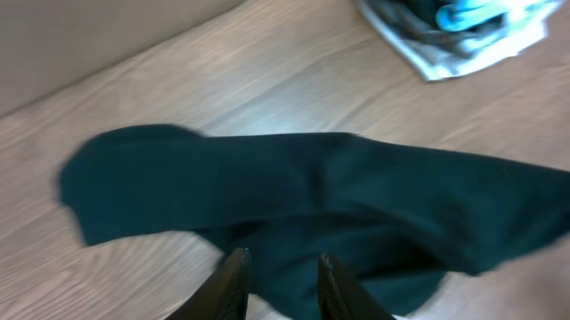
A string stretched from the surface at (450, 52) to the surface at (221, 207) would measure 427 millimetres.
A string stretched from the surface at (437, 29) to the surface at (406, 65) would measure 83 millimetres.
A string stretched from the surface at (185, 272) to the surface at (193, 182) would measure 131 millimetres.
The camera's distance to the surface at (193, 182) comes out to 407 millimetres.
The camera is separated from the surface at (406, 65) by 504 millimetres.
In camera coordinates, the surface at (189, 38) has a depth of 484 millimetres.
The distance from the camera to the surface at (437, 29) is 428 millimetres.
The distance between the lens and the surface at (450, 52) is 456 millimetres.
